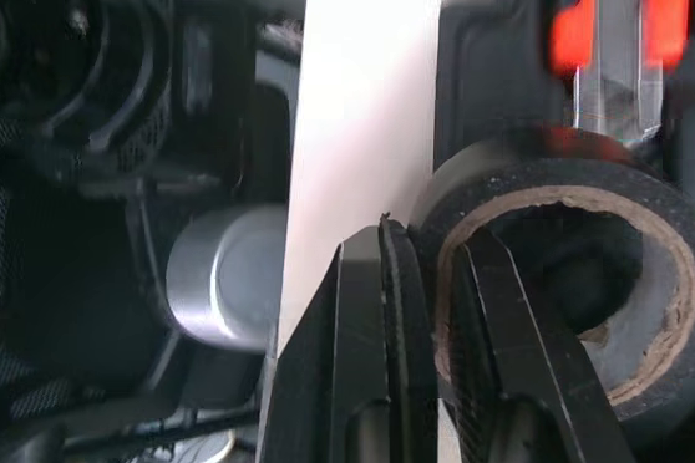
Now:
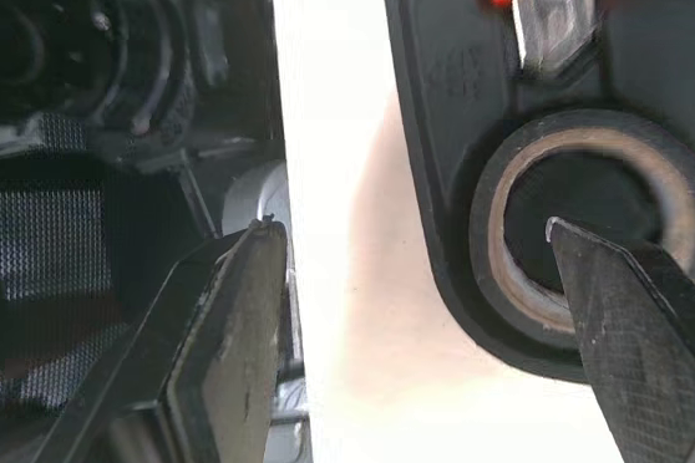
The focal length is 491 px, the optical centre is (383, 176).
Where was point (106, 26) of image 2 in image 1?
[84, 29]
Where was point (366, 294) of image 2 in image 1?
hidden
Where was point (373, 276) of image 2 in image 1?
hidden
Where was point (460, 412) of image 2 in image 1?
out of view
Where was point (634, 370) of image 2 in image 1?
on the gripper
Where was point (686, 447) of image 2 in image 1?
on the gripper
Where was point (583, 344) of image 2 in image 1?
on the gripper
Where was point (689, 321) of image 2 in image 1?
on the gripper
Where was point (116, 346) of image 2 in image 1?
on the gripper
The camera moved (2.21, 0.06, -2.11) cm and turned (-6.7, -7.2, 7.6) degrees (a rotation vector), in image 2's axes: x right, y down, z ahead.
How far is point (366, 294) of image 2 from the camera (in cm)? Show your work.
Same point in image 1: hidden, so can't triangulate
Estimated depth: about 17.2 cm
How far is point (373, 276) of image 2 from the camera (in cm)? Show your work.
Same point in image 1: hidden, so can't triangulate
Estimated depth: about 17.2 cm
